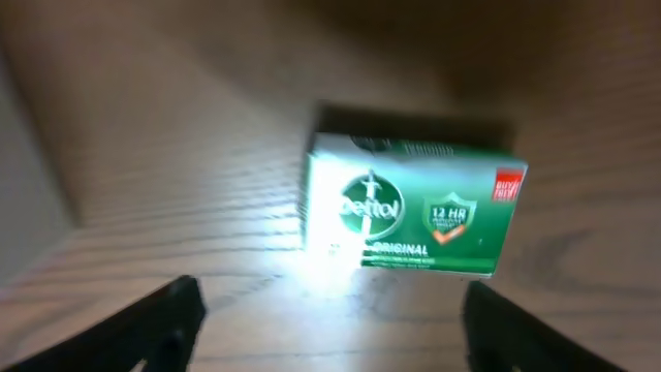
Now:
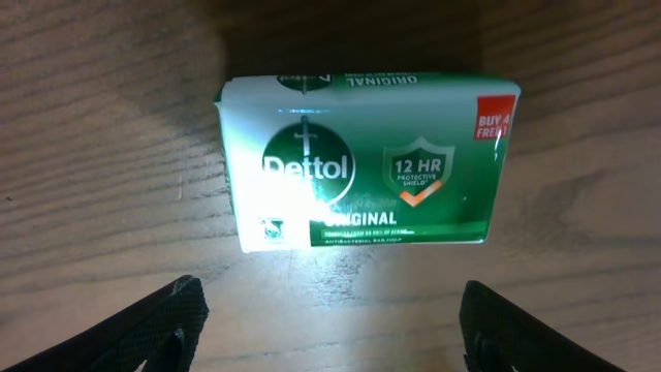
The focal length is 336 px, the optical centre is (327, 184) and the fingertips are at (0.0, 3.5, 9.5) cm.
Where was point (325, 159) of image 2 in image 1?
[382, 201]
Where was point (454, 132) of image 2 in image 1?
[478, 191]
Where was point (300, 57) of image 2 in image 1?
[366, 123]
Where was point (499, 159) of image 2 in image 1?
[509, 213]
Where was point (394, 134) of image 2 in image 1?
[433, 189]
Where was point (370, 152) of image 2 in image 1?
[415, 199]
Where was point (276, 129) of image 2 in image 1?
[350, 177]
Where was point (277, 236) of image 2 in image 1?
[334, 254]
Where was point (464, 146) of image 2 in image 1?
[484, 201]
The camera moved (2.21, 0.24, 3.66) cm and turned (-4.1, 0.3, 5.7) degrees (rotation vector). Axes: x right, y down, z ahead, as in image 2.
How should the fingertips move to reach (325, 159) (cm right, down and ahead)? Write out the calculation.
Same point in image 1: (382, 201)
Lens distortion: small
Corrected for the turn = (382, 201) rotated by (4.1, -0.3, -5.7) degrees = (380, 172)
Disparity in x = 380 - 325 = 55 px
Pixels from centre = 380 - 327 = 53 px
Depth = (focal length · move right - pixels from centre · move ahead) / disparity = (336 · 2.21 - 53 · 3.66) / 55 = (742.56 - 193.98) / 55 = 548.58 / 55 = 10.0 cm
Right of the camera = (x - centre x) · depth / focal length = (325 - 327) · 10.0 / 336 = -0.1 cm
Down from the camera = (y - centre y) · depth / focal length = (159 - 184) · 10.0 / 336 = -0.7 cm
Offset = (right, down, depth) - fingertips = (-0.1, -0.7, 10.0) - (0.0, 3.5, 9.5) = (-0.1, -4.2, 0.5) cm
Would the fingertips close on that exact spot? no
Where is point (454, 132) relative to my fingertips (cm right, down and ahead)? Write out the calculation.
Same point in image 1: (478, 191)
Lens distortion: small
Corrected for the turn = (478, 191) rotated by (4.1, -0.3, -5.7) degrees = (475, 152)
Disparity in x = 475 - 454 = 21 px
Pixels from centre = 475 - 327 = 148 px
Depth = (focal length · move right - pixels from centre · move ahead) / disparity = (336 · 2.21 - 148 · 3.66) / 21 = (742.56 - 541.68) / 21 = 200.88 / 21 = 9.6 cm
Right of the camera = (x - centre x) · depth / focal length = (454 - 327) · 9.6 / 336 = 3.6 cm
Down from the camera = (y - centre y) · depth / focal length = (132 - 184) · 9.6 / 336 = -1.5 cm
Offset = (right, down, depth) - fingertips = (3.6, -1.5, 9.6) - (0.0, 3.5, 9.5) = (3.6, -5.0, 0.1) cm
Would the fingertips close on that exact spot? no
